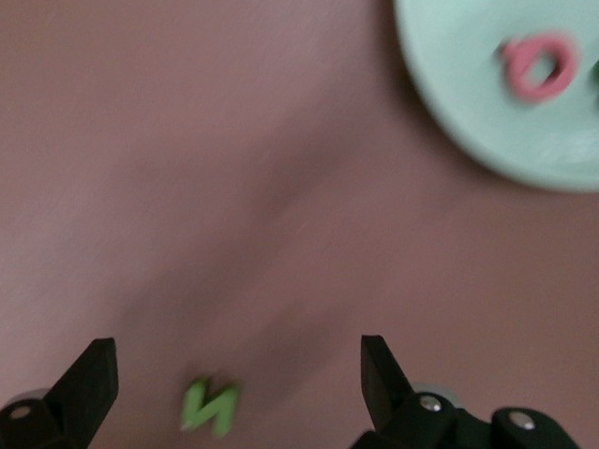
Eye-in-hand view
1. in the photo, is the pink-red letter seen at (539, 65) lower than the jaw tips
No.
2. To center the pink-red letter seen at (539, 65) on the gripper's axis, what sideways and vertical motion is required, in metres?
0.151 metres right, 0.119 metres up.
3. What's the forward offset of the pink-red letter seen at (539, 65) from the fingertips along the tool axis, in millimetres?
About 59 millimetres.
